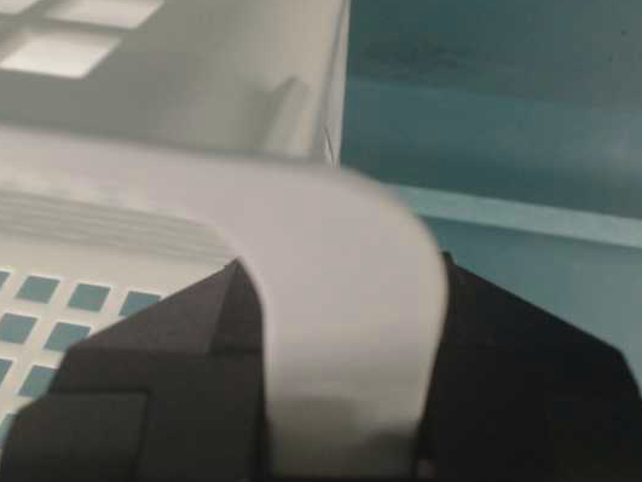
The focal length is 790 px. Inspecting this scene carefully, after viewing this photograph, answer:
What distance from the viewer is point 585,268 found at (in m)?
0.326

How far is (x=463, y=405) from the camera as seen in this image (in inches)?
3.63

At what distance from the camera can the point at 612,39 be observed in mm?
272

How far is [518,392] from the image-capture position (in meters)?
0.094

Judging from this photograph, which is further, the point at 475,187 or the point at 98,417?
the point at 475,187

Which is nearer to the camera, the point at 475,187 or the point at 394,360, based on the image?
the point at 394,360

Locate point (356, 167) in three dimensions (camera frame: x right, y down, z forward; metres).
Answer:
(0.014, -0.029, 0.313)

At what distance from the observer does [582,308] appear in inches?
13.31

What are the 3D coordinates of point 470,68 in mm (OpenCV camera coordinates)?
(54, -62, 284)

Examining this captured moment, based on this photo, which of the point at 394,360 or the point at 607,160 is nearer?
the point at 394,360

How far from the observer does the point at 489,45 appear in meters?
0.278

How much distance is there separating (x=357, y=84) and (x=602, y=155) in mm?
97

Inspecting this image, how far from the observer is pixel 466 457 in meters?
0.087

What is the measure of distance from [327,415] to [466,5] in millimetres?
212

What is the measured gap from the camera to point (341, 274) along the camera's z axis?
0.274 feet

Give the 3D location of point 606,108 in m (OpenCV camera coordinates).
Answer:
(0.104, -0.048, 0.286)

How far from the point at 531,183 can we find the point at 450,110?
1.76 inches

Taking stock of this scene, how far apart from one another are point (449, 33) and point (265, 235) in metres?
0.215

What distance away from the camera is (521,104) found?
28.9 cm
